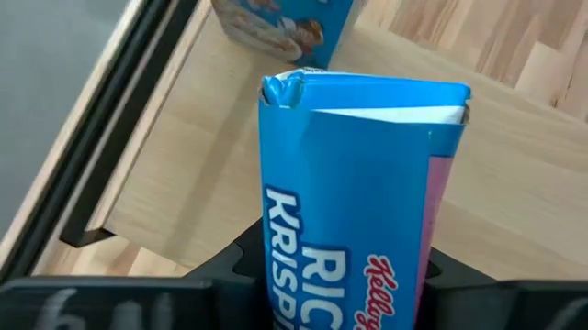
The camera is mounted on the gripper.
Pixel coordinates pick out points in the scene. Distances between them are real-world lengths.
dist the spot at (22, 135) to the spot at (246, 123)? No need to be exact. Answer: 59 inches
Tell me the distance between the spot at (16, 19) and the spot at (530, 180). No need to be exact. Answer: 70 inches
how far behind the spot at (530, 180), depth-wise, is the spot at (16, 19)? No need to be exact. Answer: 41 inches
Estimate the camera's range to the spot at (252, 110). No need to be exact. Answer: 7 inches
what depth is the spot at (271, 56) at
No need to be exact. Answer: 7 inches
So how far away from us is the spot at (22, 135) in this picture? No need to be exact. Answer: 47 inches
